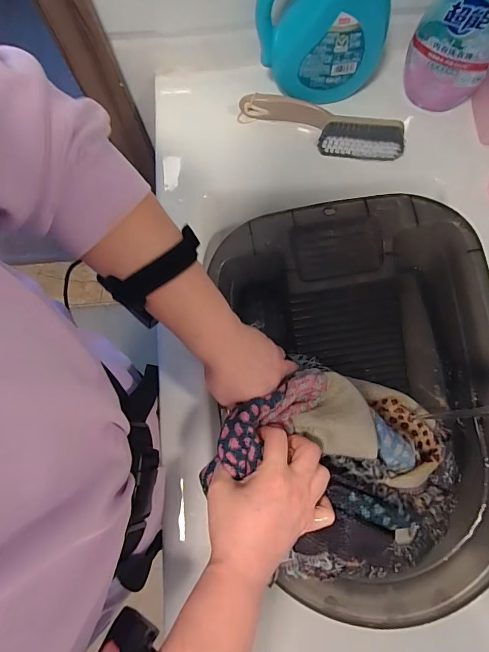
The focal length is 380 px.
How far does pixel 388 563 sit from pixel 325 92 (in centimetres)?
59.9

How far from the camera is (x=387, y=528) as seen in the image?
37.0 centimetres

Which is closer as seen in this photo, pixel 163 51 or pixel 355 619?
pixel 355 619

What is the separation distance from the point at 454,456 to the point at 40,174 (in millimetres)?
526

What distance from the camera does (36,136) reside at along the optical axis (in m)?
0.235

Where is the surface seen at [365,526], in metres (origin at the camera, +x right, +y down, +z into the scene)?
(0.118, 0.193, 0.364)

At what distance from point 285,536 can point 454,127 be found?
1.786 ft

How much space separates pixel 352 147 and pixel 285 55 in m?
0.136

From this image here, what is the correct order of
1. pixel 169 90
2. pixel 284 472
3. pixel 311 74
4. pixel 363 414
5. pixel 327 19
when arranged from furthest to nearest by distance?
pixel 169 90, pixel 311 74, pixel 327 19, pixel 363 414, pixel 284 472

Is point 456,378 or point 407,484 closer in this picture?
point 407,484

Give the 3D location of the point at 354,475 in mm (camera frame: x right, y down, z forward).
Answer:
(112, 150, 379)

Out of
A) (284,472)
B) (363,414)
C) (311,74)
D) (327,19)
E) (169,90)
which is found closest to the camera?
(284,472)

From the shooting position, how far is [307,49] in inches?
17.59

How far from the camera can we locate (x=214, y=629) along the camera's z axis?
261 millimetres

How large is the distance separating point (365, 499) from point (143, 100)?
0.616 metres

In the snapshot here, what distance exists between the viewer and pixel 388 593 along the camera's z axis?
0.425 meters

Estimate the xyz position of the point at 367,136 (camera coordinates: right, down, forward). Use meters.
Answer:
(0.157, -0.238, 0.472)

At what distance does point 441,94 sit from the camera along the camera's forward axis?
49.1 centimetres

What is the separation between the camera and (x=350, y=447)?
36.8cm

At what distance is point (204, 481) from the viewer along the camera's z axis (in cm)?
40.0

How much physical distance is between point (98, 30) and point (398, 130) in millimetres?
388

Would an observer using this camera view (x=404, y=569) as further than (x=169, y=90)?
No

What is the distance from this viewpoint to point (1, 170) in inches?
8.81
